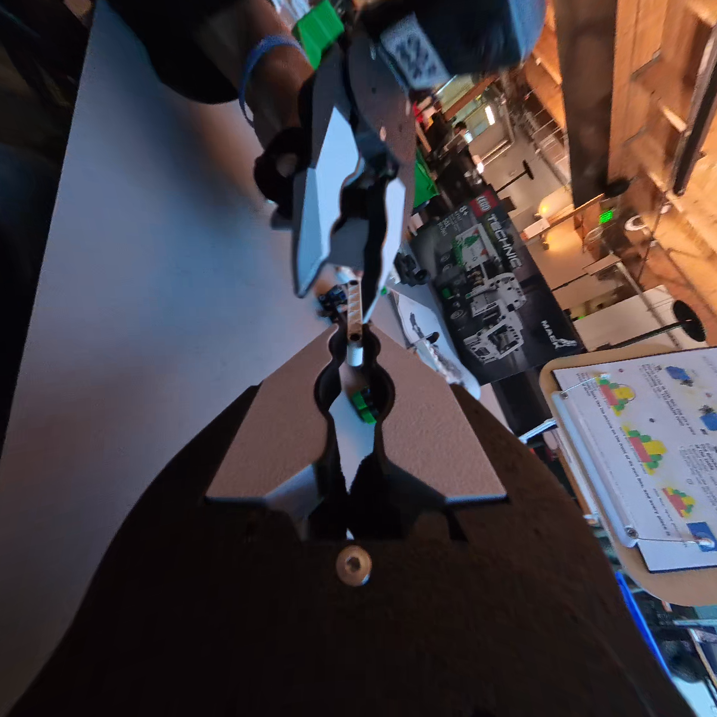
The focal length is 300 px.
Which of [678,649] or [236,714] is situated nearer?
[236,714]

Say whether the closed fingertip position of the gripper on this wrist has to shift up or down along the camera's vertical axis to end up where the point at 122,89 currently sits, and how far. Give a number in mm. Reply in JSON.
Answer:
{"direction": "up", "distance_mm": 169}

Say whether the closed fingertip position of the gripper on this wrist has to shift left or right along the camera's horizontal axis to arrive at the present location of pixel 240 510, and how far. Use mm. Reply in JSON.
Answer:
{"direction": "left", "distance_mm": 23}

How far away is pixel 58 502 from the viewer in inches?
4.12

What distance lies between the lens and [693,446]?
1.403 feet

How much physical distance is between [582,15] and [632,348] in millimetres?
5350

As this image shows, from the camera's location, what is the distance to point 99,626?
0.046 metres

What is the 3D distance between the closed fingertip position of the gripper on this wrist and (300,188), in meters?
0.081

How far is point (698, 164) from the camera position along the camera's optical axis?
3949mm

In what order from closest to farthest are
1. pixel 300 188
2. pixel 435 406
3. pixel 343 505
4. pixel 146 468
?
pixel 435 406 < pixel 146 468 < pixel 300 188 < pixel 343 505

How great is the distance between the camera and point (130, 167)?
0.608 feet

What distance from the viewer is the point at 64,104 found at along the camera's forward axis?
0.594 feet

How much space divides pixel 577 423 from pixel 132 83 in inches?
24.44

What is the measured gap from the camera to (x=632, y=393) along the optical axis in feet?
1.569

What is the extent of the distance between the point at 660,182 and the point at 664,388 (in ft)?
21.111

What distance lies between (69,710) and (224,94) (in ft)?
1.154

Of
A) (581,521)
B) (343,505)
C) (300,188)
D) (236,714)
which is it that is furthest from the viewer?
(343,505)

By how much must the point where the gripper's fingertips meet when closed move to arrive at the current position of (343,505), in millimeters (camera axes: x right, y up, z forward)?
(-9, -110, 43)

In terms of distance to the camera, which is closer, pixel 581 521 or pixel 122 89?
pixel 581 521

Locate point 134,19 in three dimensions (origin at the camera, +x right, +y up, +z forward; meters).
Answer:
(-0.166, 0.252, 0.224)

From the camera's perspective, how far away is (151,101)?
8.77 inches

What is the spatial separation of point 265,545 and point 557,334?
1.974 feet

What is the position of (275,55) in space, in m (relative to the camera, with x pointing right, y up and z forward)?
(-0.057, 0.205, 0.204)

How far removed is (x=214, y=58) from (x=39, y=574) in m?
0.316

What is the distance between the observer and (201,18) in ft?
0.683

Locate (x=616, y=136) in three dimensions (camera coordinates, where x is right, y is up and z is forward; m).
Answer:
(4.069, 3.503, 4.747)

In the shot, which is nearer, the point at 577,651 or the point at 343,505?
the point at 577,651
